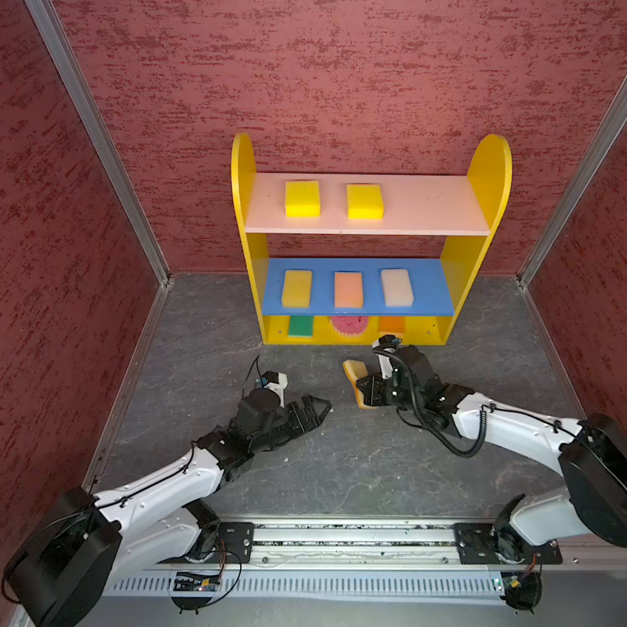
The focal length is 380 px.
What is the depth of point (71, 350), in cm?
82.8
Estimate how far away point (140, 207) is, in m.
1.072
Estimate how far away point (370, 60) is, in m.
0.786
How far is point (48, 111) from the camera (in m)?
0.769
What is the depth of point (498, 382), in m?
1.005
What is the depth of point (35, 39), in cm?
73.2
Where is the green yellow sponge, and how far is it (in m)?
(300, 326), 1.071 m
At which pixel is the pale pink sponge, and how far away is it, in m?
(397, 286), 0.991 m
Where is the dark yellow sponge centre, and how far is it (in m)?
(297, 291), 0.980 m
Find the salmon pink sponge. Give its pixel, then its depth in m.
(348, 286), 0.983 m
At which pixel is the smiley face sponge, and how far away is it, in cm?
(346, 326), 104.8 cm
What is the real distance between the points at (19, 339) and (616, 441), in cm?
94.8
